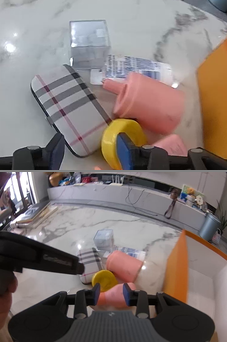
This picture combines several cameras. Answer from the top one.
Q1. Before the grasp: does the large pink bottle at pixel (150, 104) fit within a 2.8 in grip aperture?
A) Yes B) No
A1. A)

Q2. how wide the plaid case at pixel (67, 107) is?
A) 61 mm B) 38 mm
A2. A)

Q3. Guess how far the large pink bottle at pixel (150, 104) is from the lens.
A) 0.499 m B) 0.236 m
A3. B)

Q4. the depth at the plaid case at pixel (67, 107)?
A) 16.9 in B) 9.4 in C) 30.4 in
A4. B)

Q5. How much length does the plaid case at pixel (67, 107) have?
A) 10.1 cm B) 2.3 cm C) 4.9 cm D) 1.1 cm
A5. A)

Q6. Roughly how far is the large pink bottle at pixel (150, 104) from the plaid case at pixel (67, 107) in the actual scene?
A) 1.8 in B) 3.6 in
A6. B)

